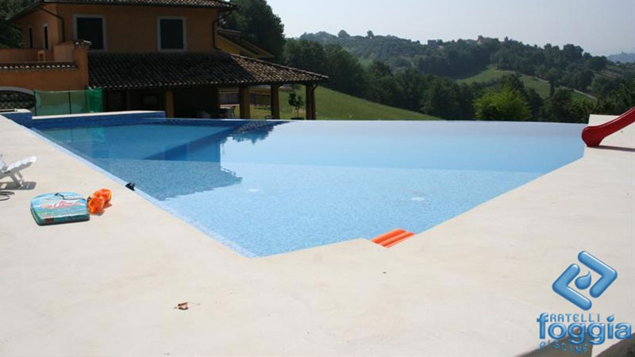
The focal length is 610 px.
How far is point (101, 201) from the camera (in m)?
5.566
